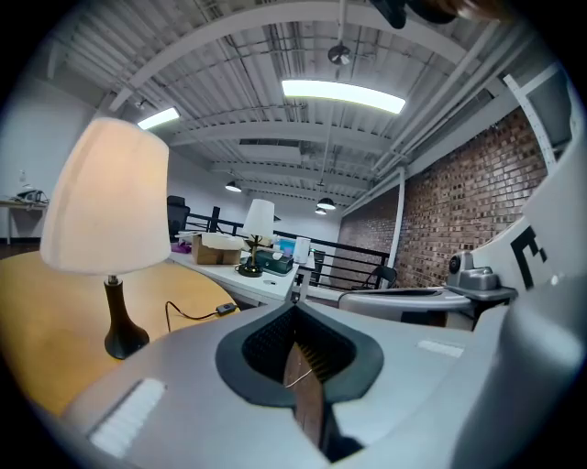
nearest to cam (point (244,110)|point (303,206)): point (244,110)
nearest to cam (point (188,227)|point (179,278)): point (179,278)
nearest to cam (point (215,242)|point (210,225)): point (215,242)
